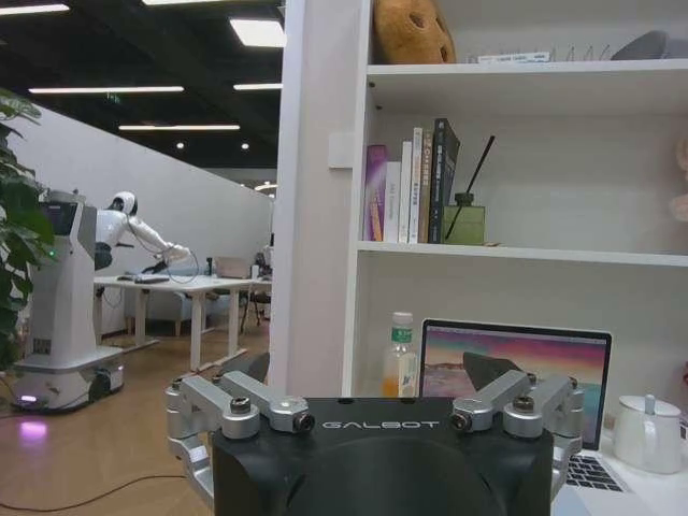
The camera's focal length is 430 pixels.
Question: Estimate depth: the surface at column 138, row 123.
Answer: 588 centimeters

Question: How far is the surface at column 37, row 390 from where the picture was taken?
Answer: 242 centimeters

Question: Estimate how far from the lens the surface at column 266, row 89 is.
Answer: 601 centimeters

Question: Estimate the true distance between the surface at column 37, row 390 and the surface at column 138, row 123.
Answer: 453 centimeters

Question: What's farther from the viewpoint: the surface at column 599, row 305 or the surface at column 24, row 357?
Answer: the surface at column 24, row 357

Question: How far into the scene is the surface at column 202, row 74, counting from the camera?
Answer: 548 centimeters

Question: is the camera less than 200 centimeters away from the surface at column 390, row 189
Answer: yes

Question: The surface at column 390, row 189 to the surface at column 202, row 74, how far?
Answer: 552 centimeters

